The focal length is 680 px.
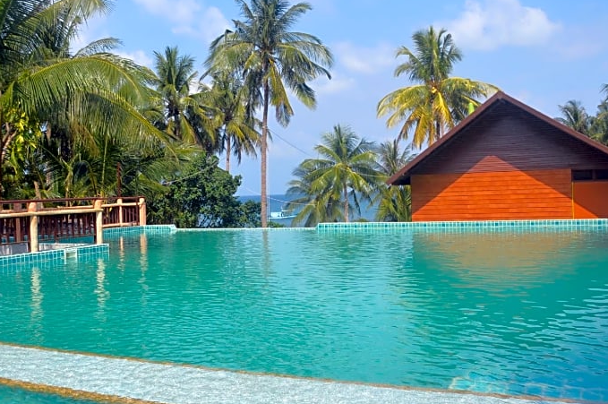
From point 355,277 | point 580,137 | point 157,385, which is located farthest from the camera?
point 580,137

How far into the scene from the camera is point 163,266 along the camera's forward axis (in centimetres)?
1102

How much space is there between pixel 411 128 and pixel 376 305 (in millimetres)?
21530

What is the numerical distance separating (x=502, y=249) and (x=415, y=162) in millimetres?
7804

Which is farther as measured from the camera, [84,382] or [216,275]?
[216,275]

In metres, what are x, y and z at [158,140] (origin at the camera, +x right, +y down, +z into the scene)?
(-2.92, -1.24, 13.34)

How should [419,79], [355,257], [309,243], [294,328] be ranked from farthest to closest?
[419,79] > [309,243] > [355,257] > [294,328]

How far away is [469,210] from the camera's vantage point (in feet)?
69.1

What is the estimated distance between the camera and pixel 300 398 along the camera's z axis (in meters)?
3.89

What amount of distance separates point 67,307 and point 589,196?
1683cm

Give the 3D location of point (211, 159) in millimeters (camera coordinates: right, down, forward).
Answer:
(-3364, -1534, 24424)

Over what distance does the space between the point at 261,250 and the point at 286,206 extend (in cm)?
2068

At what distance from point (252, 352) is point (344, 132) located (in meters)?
26.3

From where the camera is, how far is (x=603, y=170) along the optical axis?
2024cm

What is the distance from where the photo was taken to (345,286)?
28.3ft

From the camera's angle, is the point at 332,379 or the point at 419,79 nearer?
the point at 332,379

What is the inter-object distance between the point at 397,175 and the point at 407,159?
13.7 meters

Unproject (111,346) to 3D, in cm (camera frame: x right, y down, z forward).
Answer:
(-158, 119, 550)

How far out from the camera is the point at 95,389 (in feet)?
13.5

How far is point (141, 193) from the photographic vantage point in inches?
799

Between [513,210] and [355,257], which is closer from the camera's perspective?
[355,257]

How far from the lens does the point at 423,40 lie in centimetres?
2797

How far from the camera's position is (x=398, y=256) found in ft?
39.9
